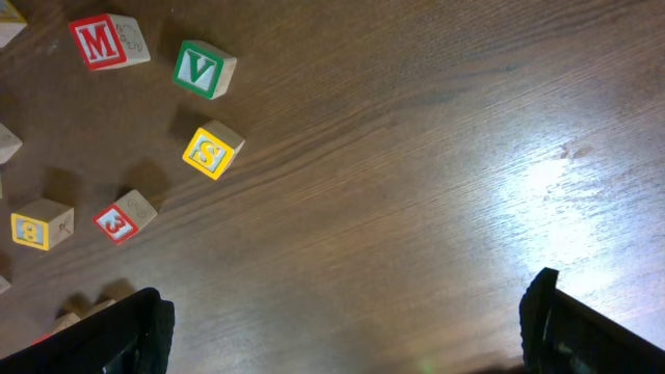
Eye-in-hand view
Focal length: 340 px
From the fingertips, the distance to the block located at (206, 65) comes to 7.7 in.
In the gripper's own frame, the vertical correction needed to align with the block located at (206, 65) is 2.0 in up.
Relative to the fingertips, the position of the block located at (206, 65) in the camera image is higher.
